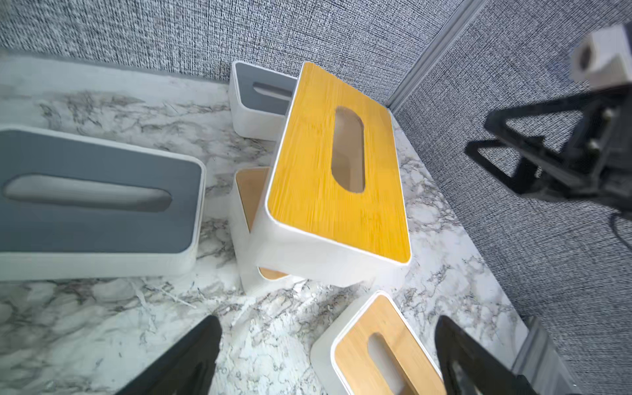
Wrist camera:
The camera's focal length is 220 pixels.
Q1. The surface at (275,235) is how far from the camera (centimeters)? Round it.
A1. 15

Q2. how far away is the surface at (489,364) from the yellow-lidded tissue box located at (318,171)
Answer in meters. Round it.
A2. 0.14

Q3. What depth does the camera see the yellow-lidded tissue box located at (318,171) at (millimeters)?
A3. 176

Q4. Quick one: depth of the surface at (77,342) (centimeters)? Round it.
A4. 20

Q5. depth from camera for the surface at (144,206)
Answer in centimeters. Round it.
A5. 24

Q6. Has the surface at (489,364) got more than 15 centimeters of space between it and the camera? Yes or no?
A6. no

